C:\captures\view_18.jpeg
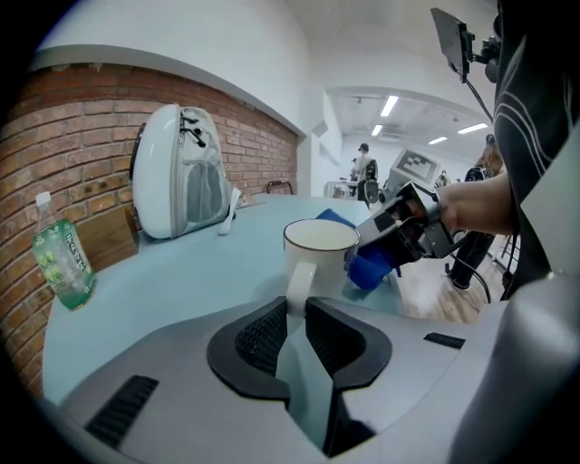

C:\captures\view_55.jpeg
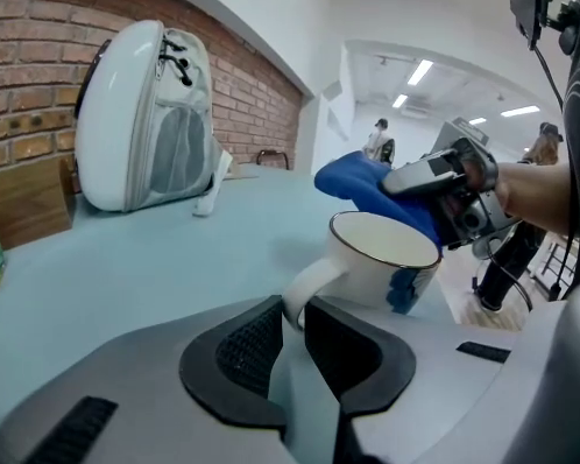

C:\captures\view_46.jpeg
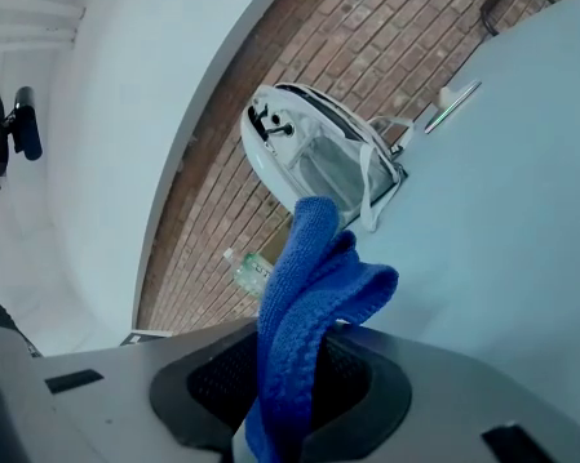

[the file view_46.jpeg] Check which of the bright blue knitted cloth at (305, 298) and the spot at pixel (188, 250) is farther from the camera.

the spot at pixel (188, 250)

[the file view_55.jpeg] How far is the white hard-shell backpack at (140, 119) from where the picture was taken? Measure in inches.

about 7.6 inches

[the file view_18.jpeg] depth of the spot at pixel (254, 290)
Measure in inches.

about 7.2 inches

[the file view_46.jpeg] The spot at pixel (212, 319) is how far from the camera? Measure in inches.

about 53.1 inches

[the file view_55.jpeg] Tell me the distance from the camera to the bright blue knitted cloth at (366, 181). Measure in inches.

about 6.3 inches

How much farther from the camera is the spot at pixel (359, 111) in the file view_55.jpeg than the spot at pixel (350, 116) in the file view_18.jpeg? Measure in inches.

41.6 inches

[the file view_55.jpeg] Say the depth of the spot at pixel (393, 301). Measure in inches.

about 4.2 inches

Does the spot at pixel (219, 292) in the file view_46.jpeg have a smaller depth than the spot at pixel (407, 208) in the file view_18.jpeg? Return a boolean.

false

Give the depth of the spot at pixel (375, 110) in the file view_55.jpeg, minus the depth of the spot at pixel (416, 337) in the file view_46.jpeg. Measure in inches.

162.1 inches

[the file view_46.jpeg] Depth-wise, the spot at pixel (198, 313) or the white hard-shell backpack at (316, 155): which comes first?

the white hard-shell backpack at (316, 155)

